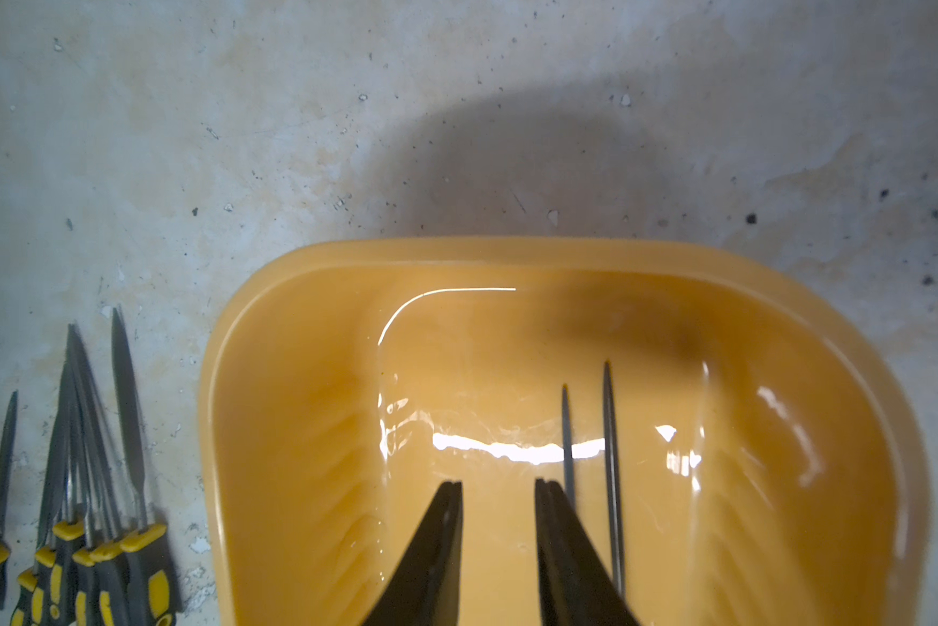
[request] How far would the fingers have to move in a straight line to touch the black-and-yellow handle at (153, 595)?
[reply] 236 millimetres
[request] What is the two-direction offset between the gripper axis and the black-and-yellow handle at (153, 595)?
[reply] 186 millimetres left, 138 millimetres down
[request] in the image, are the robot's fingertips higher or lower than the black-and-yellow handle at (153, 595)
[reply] higher
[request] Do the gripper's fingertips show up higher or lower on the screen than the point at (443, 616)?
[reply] higher
